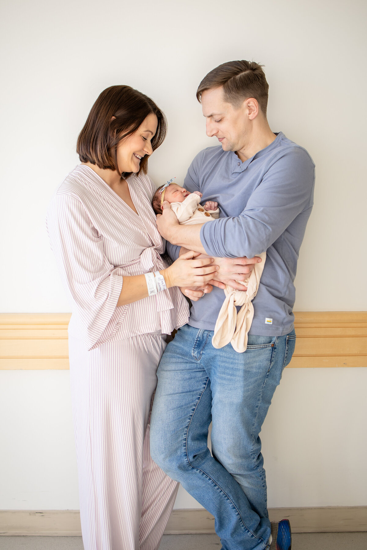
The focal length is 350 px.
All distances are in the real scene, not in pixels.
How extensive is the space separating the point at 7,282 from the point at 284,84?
1.66 meters

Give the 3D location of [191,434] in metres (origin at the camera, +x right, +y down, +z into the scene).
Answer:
(0.04, 0.69, 1.50)

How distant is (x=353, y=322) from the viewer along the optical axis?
1.76 metres

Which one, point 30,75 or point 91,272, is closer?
point 91,272

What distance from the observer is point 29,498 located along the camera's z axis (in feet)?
6.22

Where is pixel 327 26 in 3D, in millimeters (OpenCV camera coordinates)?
(657, -1138, 1580)

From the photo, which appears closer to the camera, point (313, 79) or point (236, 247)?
point (236, 247)

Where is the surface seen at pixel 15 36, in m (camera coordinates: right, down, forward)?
(-0.76, -1.09, 1.57)

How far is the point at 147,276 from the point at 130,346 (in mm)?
296

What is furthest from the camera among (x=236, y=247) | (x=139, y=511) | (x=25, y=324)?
(x=25, y=324)

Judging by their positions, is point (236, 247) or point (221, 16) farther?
point (221, 16)

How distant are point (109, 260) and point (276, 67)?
1.19 m

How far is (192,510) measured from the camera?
1.89m

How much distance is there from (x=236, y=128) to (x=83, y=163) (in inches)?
25.7

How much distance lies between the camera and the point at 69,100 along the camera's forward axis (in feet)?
5.30

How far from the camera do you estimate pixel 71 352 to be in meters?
1.42

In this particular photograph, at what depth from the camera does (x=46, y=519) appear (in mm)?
1902

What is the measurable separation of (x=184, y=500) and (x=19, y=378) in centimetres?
112

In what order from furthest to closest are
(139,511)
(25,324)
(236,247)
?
(25,324), (139,511), (236,247)

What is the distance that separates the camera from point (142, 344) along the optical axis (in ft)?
4.78

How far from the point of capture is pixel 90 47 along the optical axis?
62.0 inches

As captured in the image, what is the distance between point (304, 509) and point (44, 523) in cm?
144

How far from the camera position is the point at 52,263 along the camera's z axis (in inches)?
68.2
